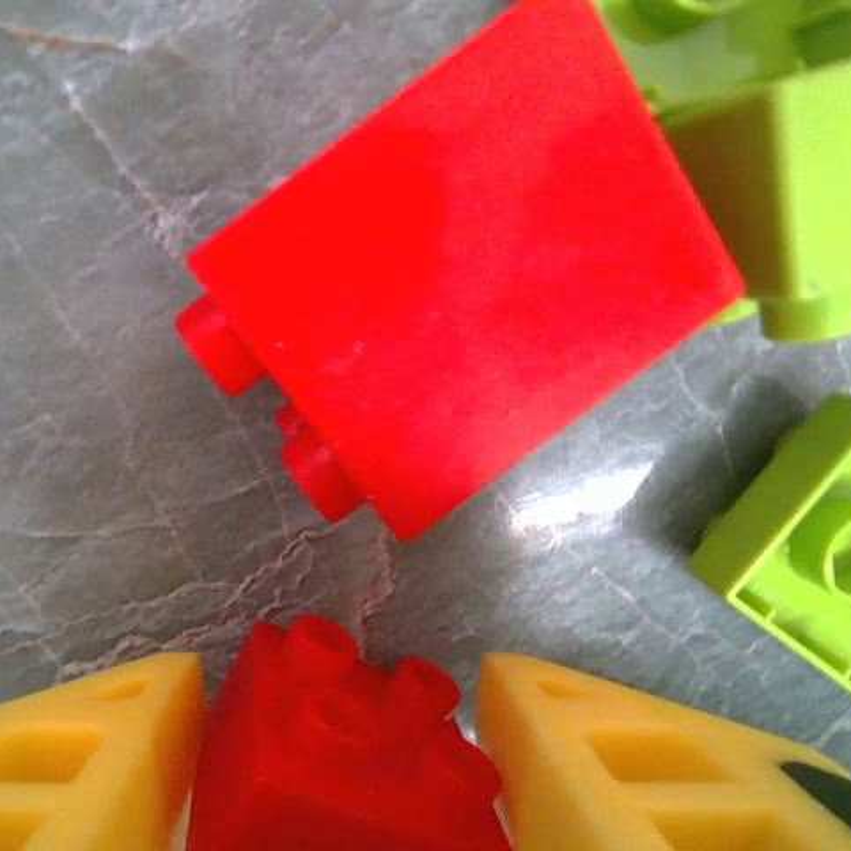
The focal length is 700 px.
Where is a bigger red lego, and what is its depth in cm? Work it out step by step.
Pixel: (502, 247)
Edges: (289, 406), (657, 128)
Size in pixels = √((657 − 289)² + (406 − 128)²) = 461 px
True size ≈ 3.8 cm
Depth = focal length × true size / size in pixels = 700 × 3.8 / 461 = 5.8 cm
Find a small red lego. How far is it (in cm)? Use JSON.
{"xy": [332, 752], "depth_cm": 7.2}
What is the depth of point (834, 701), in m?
0.11
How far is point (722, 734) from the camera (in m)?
0.07
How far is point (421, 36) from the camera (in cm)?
8.2
